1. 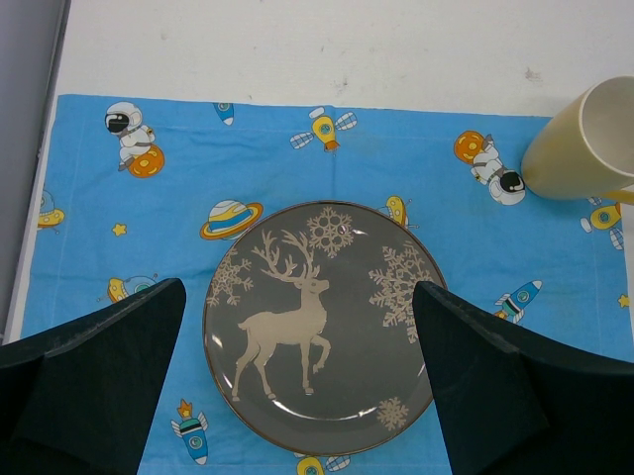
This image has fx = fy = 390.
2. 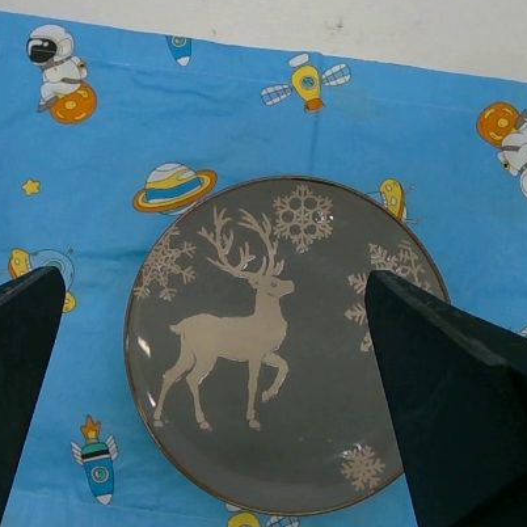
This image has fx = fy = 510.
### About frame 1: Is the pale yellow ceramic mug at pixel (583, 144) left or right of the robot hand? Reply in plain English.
Right, judging by the image.

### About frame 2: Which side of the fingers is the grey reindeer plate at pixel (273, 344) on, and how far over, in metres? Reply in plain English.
0.032 m right, approximately.

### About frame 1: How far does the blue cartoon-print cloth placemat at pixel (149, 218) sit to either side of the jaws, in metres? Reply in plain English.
I'd say 0.147 m left.

